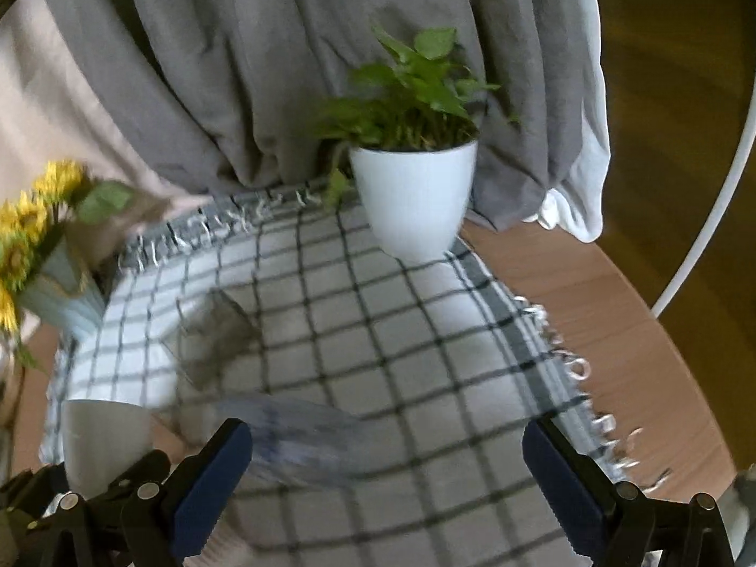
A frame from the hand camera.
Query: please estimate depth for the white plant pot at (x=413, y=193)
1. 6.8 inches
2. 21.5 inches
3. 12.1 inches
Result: 3
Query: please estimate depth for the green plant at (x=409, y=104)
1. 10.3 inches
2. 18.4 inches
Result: 1
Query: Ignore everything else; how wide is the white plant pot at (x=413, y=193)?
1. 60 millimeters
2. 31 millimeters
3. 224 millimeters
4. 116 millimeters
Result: 4
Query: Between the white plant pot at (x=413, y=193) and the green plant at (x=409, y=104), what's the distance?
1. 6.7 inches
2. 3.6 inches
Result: 2
